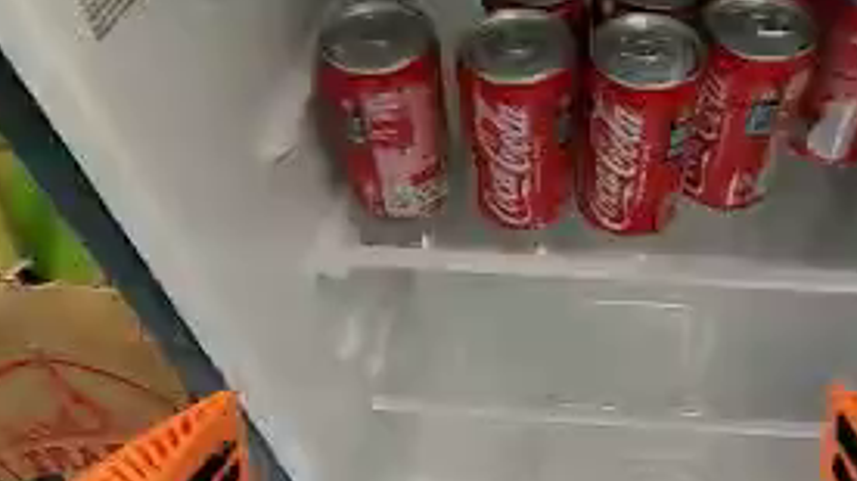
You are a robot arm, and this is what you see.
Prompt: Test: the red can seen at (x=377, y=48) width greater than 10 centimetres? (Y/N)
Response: N.

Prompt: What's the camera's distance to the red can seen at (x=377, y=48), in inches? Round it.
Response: Approximately 13 inches.

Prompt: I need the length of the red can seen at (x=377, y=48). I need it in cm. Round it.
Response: Approximately 11 centimetres.

